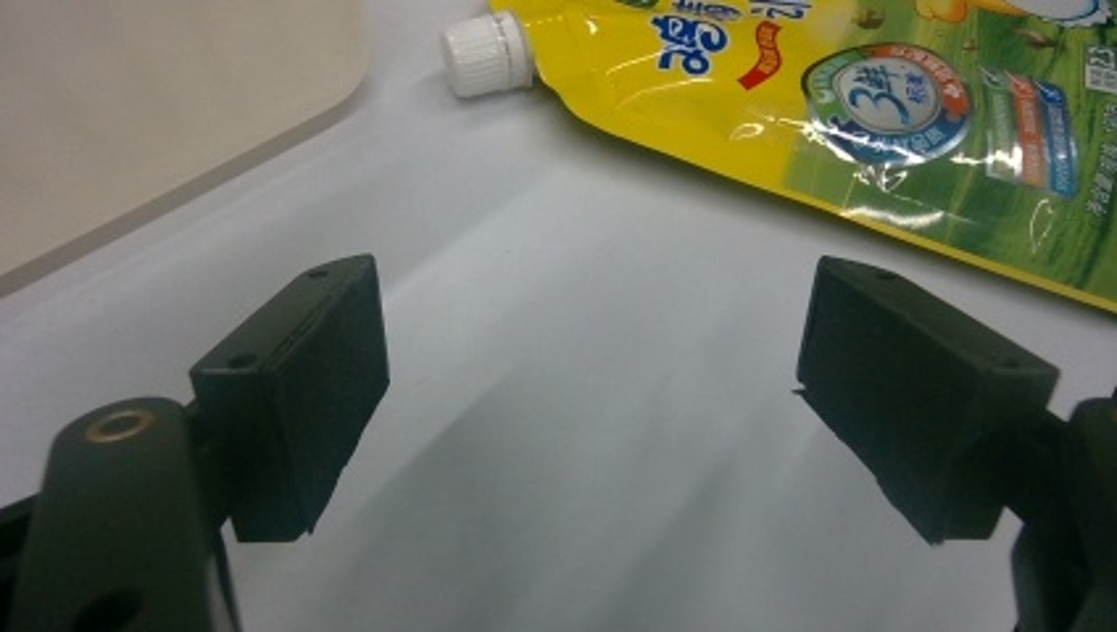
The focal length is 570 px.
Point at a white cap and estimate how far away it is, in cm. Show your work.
Position in the image: (486, 51)
Edges: (447, 62), (527, 46)
Apparent span = sqrt((527 - 447)**2 + (62 - 46)**2) = 82 px
Actual span ~ 2.3 cm
Distance = focal length * actual span / apparent span = 570 * 2.3 / 82 = 16.0 cm
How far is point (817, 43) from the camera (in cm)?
16.3
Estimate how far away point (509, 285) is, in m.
0.135
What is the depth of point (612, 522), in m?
0.107
